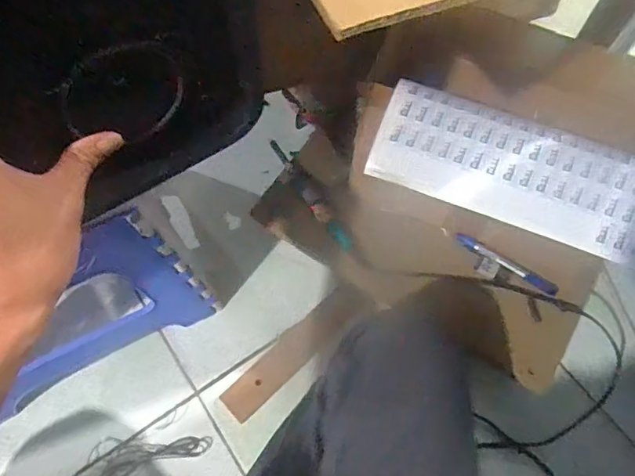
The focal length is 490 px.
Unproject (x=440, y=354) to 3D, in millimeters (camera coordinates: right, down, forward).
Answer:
(112, 105, 439)

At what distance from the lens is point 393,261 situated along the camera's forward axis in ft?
1.953

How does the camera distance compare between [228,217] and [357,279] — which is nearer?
[357,279]

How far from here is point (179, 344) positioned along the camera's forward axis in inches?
24.70

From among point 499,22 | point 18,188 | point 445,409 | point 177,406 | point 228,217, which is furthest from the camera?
point 228,217

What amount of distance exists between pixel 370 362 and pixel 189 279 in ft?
0.787

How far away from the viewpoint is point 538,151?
42.8 cm

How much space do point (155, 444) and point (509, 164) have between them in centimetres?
49.6

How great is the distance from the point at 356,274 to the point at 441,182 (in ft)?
0.660

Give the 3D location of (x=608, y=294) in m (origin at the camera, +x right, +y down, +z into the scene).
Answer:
(0.404, 0.079, 0.674)

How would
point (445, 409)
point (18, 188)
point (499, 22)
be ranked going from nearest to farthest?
point (18, 188) < point (445, 409) < point (499, 22)

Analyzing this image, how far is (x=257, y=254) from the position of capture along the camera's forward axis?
2.325ft

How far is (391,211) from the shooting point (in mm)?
594

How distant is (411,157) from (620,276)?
0.424 m

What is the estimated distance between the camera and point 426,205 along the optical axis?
0.590 m

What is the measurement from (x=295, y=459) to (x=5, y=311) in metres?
0.278

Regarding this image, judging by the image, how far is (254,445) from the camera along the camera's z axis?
56.2 cm

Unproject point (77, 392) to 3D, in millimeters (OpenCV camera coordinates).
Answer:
(-298, 192, 602)

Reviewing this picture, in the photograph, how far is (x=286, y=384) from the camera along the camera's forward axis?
590 millimetres

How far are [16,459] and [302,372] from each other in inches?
13.45

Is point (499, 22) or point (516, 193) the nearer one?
point (516, 193)

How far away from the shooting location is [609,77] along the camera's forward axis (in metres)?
0.515

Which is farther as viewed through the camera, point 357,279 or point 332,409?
point 357,279
